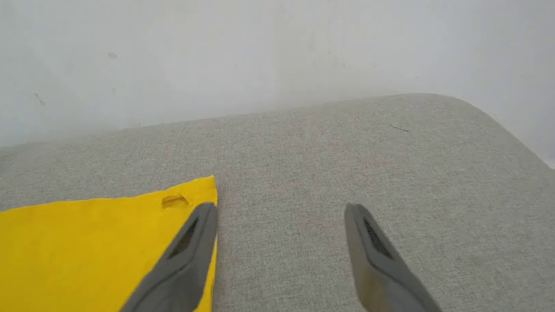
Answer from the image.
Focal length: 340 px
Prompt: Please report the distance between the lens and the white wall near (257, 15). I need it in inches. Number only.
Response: 18.2

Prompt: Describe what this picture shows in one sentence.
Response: Two dark gripper fingers reach over a grey textured surface with a bright yellow, cloth-like item at the left and a pale wall behind.

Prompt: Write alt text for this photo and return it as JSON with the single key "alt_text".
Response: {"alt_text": "Two gripper fingers above a grey textured surface, with a yellow item on the left and a pale wall in the background"}

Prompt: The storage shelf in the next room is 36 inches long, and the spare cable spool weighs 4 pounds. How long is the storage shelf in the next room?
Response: 36 inches

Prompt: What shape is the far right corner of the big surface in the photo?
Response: The far right corner is rounded.

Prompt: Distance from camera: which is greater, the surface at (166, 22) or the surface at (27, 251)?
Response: surface at (166, 22)

